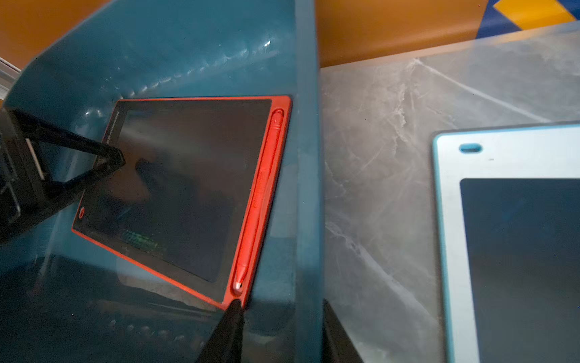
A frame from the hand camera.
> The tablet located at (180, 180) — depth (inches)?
~7.0 inches
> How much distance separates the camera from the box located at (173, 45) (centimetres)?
~19.1 centimetres
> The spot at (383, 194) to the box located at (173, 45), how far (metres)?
~0.203 metres
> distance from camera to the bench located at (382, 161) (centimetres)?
~15.8 centimetres
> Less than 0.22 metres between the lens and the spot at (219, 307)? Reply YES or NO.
YES
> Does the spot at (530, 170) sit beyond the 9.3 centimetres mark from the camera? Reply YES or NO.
YES
